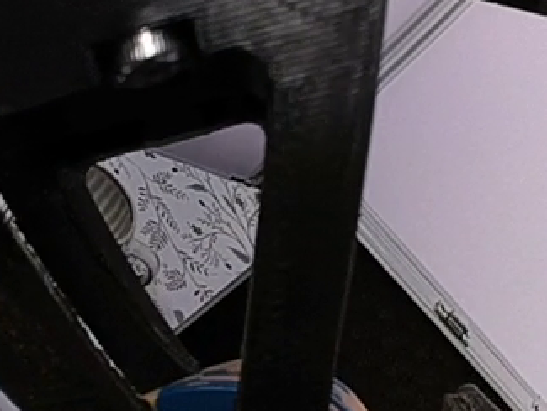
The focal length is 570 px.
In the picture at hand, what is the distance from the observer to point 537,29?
586 millimetres

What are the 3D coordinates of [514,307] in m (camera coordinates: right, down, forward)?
(0.242, 0.108, 0.544)

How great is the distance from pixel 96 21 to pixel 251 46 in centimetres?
1.3

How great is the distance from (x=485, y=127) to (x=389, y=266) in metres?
0.368

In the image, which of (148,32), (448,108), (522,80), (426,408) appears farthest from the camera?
(448,108)

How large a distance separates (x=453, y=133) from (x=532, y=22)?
162mm

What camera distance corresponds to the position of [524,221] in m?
0.558

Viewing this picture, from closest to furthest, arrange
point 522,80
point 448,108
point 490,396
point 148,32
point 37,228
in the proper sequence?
point 148,32
point 37,228
point 490,396
point 522,80
point 448,108

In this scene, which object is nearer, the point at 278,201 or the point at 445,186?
the point at 278,201

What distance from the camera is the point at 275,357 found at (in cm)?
5.7

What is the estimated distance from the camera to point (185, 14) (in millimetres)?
46

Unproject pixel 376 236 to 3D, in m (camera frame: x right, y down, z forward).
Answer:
(0.058, 0.018, 0.321)

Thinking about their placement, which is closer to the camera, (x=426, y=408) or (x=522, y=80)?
(x=426, y=408)

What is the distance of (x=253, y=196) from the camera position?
0.743 m

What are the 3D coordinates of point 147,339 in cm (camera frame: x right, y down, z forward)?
(-2.0, 2.1, 8.8)

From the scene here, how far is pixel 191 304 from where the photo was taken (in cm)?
53.8

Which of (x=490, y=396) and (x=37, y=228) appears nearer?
(x=37, y=228)

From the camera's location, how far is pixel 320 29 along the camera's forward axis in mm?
47

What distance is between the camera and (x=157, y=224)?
0.580m

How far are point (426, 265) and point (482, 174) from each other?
11.8 centimetres

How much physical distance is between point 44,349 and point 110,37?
0.108 ft

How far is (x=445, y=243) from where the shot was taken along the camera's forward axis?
61.9 centimetres

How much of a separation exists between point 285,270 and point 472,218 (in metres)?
0.587
